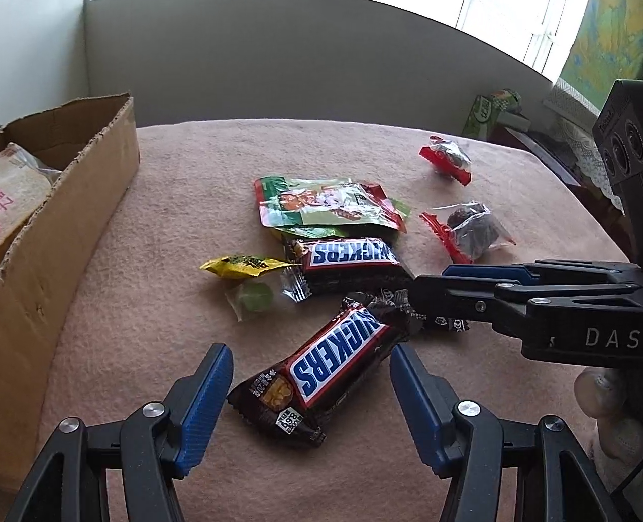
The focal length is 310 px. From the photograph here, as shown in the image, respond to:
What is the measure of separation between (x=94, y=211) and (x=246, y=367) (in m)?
0.13

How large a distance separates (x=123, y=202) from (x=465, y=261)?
0.24 meters

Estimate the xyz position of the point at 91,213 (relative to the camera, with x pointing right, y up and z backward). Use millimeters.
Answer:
(-130, 28, -138)

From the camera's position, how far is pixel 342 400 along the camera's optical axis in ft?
0.37

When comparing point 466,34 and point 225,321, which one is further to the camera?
point 466,34

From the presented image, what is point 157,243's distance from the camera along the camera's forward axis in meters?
0.17

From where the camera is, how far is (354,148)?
0.953 ft

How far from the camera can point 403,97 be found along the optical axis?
772mm

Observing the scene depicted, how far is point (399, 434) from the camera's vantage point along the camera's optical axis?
0.12m

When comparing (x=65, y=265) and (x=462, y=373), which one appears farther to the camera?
(x=462, y=373)

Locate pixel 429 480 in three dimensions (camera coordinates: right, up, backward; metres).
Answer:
(0.047, -0.094, -0.102)

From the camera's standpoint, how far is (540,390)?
13.9 cm

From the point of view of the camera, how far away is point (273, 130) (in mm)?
289

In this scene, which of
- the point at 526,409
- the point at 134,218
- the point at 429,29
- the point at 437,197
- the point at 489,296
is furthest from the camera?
the point at 429,29

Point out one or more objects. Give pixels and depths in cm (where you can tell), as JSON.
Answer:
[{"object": "desk", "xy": [168, 185], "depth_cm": 20.3}, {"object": "cardboard box", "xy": [42, 255]}]

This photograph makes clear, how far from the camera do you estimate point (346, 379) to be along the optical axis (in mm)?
115

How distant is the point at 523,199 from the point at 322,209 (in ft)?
0.90

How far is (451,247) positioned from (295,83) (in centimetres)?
65.2
